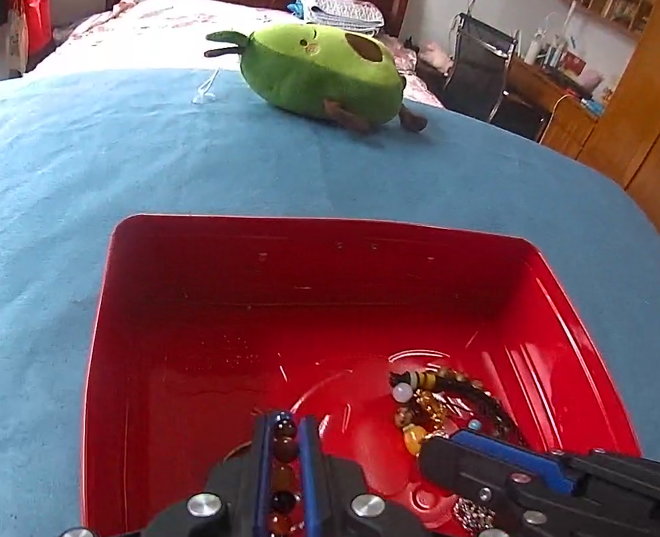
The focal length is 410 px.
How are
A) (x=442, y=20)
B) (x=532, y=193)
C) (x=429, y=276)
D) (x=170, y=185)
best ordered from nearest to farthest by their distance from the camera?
1. (x=429, y=276)
2. (x=170, y=185)
3. (x=532, y=193)
4. (x=442, y=20)

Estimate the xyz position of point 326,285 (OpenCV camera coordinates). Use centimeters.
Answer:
(-0.2, 0.9, 23.5)

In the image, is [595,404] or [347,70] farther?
[347,70]

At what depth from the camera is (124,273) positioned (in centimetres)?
17.2

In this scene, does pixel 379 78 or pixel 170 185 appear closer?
pixel 170 185

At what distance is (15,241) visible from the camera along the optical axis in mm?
221

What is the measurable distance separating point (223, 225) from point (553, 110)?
238.4 cm

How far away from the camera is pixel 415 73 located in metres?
1.994

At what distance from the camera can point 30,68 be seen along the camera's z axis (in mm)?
1440

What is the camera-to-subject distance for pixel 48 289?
0.667 feet

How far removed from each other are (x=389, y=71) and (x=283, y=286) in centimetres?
30.1

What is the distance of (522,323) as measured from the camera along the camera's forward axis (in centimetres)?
25.7

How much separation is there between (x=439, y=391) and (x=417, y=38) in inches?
108.94

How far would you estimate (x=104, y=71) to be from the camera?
0.449m

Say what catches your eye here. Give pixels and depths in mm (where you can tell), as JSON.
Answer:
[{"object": "bead bracelet", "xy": [284, 446]}, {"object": "red tray", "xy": [316, 223], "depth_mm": 204}, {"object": "plush avocado", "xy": [323, 72], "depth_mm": 382}]

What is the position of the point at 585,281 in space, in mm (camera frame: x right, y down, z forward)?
(268, 3, 369)

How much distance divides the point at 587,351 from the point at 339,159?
268 millimetres

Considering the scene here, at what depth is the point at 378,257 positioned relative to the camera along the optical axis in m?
0.230
